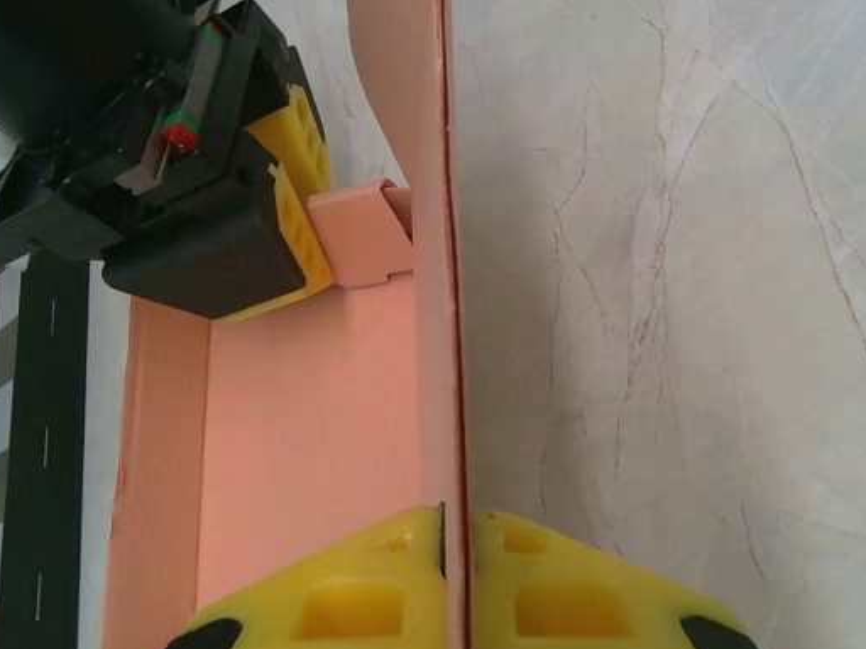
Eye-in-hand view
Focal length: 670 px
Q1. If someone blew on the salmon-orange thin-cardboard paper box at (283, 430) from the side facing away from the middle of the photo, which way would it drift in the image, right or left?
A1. right

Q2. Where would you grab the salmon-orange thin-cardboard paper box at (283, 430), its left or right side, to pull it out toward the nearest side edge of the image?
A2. left

